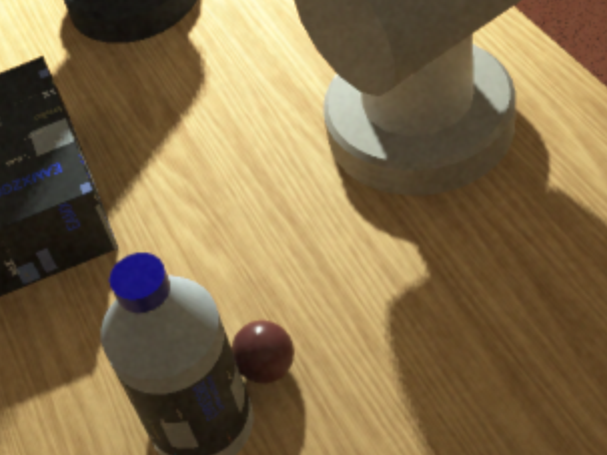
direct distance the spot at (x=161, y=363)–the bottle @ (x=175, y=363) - 7 mm
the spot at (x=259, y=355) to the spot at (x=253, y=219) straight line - 141 mm
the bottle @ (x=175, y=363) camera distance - 556 mm
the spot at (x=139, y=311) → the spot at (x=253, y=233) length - 221 mm
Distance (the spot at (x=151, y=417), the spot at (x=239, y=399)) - 56 mm
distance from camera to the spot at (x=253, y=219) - 760 mm
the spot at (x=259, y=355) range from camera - 648 mm
